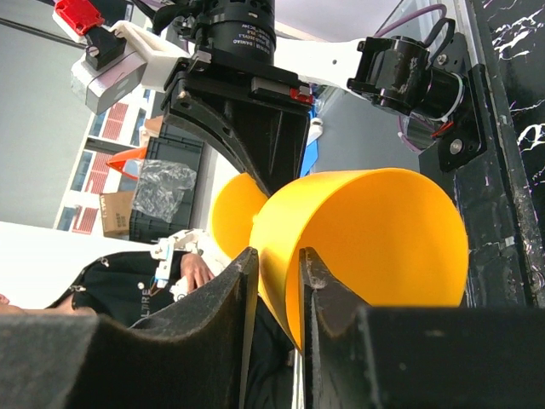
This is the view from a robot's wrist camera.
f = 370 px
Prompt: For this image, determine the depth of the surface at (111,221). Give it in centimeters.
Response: Roughly 230.3 cm.

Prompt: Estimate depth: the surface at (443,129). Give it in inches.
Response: Maybe 19.4 in.

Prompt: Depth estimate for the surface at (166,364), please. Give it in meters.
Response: It's about 0.047 m away.

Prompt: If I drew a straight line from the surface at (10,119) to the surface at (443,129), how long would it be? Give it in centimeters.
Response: Somewhere around 291.4 cm.

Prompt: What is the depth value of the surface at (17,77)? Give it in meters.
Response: 2.684 m, roughly.

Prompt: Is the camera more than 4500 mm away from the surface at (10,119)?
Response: No

